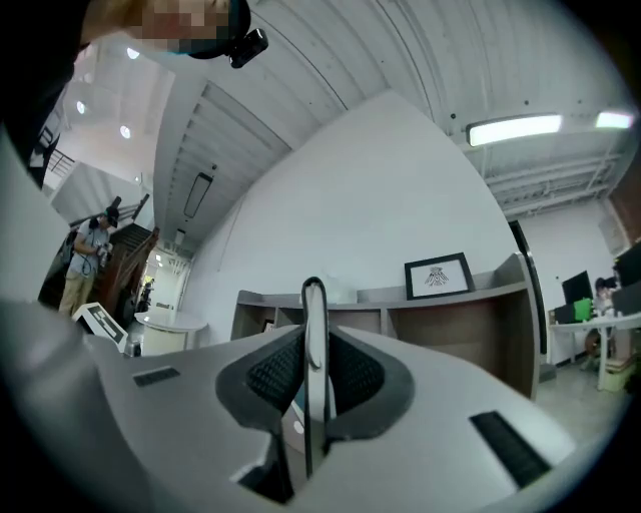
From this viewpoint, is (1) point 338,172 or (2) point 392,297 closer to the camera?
(2) point 392,297

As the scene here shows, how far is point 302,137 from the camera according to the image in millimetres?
1330

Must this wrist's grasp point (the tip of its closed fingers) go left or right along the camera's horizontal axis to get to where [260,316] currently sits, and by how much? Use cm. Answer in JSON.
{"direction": "left", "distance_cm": 28.5}

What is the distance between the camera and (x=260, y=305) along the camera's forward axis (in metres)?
0.49

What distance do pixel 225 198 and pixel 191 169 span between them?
2.385ft

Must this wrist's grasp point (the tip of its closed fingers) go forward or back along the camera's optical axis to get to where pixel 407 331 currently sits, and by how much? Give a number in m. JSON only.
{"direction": "forward", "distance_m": 0.205}

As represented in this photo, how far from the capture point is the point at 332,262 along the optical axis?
0.54m

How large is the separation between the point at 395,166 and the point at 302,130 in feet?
4.25

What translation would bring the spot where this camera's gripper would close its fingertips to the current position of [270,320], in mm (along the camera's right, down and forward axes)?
(-213, 232, 500)

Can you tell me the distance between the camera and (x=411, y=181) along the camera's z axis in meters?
0.45

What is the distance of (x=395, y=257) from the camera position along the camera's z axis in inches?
15.81

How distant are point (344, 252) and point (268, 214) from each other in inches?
30.44

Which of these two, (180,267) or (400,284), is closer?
(400,284)

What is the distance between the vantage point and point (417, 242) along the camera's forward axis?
0.38m

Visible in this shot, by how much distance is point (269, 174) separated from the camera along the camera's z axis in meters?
1.54

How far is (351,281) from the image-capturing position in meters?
0.46

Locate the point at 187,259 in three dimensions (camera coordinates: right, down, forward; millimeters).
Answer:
(-4470, 152, 4082)

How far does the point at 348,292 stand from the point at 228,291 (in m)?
1.06

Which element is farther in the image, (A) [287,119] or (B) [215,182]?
(B) [215,182]

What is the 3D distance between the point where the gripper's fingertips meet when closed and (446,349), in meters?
0.35

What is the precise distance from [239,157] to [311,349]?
2233 millimetres

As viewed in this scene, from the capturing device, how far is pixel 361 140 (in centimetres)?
72.6

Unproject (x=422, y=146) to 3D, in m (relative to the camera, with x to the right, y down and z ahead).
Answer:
(0.402, -0.430, 0.461)

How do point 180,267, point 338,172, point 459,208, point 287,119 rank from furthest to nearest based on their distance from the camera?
point 180,267 → point 287,119 → point 338,172 → point 459,208

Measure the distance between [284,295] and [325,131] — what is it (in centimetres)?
135.1

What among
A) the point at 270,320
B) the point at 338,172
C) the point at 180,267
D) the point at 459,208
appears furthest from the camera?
the point at 180,267

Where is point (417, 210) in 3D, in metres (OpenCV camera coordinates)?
(0.289, -0.132, 0.404)
